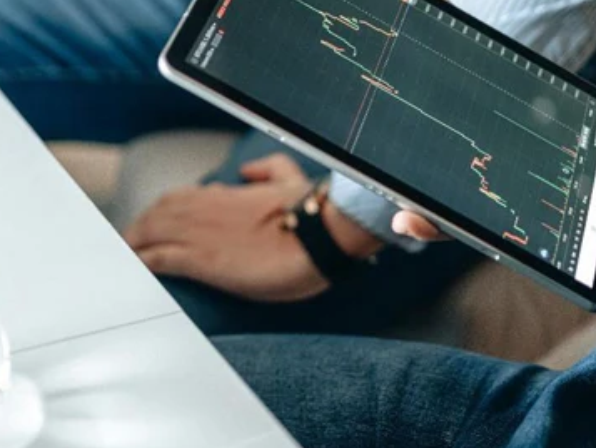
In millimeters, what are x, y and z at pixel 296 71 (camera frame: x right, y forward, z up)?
(-1, 727, 83)

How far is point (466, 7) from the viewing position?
1.21m

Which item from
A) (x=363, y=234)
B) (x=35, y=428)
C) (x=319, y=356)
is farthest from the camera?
(x=363, y=234)

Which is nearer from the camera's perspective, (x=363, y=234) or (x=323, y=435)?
(x=323, y=435)

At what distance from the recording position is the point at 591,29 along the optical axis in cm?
122

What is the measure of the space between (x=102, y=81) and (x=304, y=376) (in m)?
0.66

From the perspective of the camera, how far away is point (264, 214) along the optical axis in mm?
1175

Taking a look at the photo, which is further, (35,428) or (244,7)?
(244,7)

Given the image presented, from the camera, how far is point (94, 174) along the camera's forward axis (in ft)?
6.07

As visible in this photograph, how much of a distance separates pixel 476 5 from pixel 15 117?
19.5 inches

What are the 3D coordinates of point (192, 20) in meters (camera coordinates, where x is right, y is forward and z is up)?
(-0.06, 0.71, 0.11)

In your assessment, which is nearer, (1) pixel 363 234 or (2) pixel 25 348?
(2) pixel 25 348

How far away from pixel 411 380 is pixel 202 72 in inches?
11.5

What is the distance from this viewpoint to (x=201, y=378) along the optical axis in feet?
2.10

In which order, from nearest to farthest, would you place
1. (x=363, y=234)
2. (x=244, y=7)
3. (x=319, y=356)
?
(x=244, y=7) < (x=319, y=356) < (x=363, y=234)

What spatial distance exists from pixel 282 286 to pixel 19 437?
534 millimetres

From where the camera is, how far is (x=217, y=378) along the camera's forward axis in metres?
0.64

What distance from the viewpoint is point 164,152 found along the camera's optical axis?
4.59 ft

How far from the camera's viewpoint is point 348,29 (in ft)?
2.54

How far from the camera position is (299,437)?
34.4 inches

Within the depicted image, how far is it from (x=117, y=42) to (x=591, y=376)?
2.63 feet

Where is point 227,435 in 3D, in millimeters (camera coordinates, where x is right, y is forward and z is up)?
(-31, 605, -95)

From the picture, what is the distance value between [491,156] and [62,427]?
0.29m
